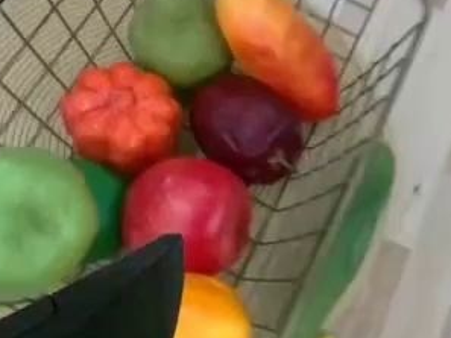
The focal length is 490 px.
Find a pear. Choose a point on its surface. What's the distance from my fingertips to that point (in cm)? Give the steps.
Where the fingertips would meet: at (341, 256), depth ≈ 11.0 cm
Pear: at (175, 32), depth ≈ 33.9 cm
Ahead = object depth - fingertip depth = 33.9 - 11.0 = 22.9 cm
Right of the fingertips ≈ -9.3 cm
Down from the fingertips ≈ -11.5 cm
Straight-line distance = √(ahead² + right² + down²) = √(22.9² + (-9.3)² + (-11.5)²) = 27.3 cm
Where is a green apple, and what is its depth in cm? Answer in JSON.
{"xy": [14, 220], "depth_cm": 23.5}
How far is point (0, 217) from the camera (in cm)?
23.2
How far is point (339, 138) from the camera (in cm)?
40.8
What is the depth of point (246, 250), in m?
0.366
